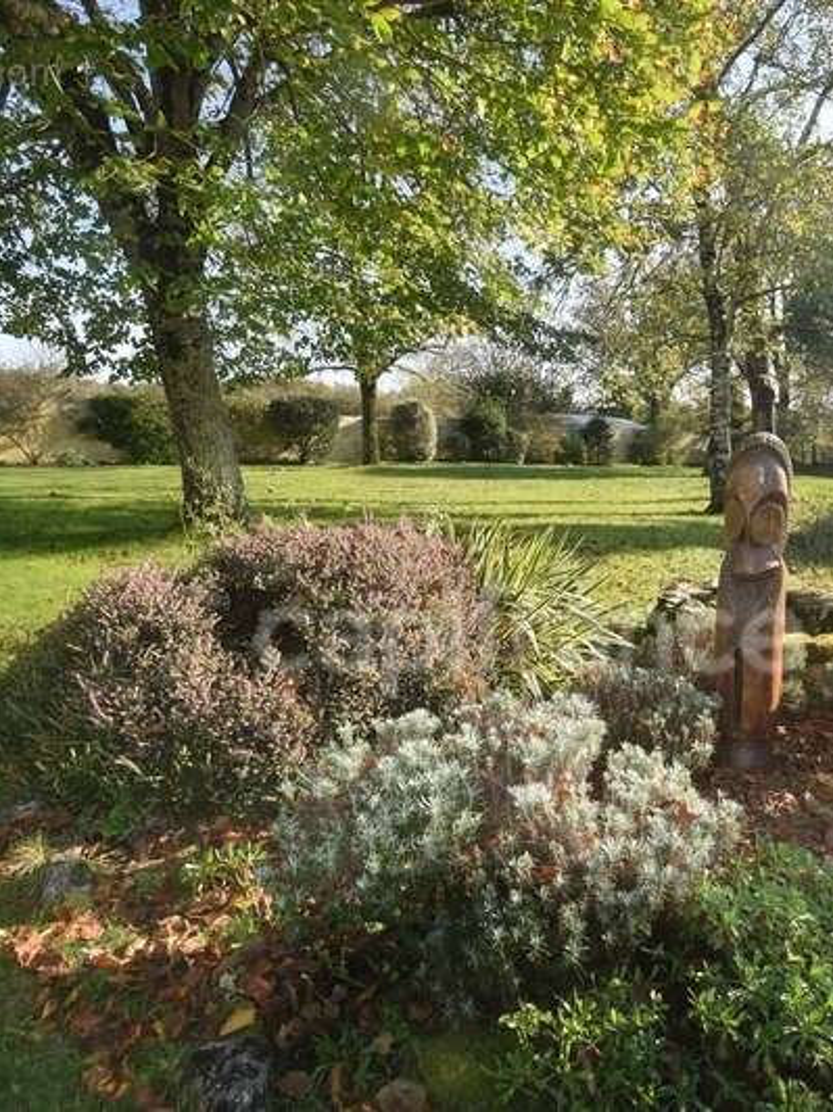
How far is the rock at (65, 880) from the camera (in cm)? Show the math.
Edges: (64, 851), (64, 902)
Real size ≈ 23.1 cm
Apparent size = 902 − 851 = 51 px
Focal length ≈ 800 px
Depth = focal length × real size / apparent size = 800 × 23.1 / 51 = 362.4 cm
